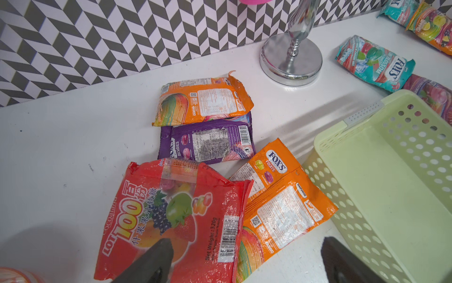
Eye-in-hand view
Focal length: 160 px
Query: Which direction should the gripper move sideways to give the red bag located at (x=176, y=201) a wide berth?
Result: right
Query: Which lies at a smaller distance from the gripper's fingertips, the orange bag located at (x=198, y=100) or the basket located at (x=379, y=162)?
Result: orange bag
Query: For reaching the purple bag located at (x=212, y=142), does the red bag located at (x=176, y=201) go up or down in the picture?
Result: up
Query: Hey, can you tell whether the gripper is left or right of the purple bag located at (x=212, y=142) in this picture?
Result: right
